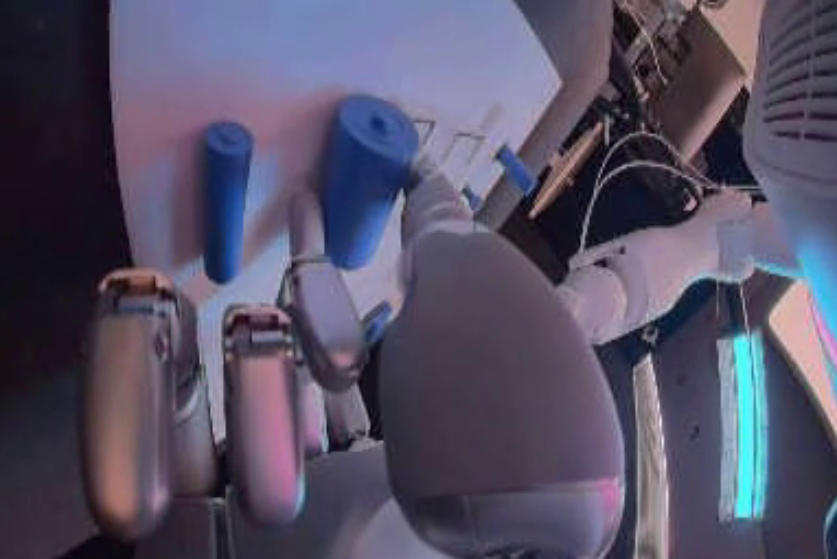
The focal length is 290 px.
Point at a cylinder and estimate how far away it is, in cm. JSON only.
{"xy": [224, 145], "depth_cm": 7.3}
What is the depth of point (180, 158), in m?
0.08
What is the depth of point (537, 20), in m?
0.16
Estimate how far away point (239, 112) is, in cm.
8.2
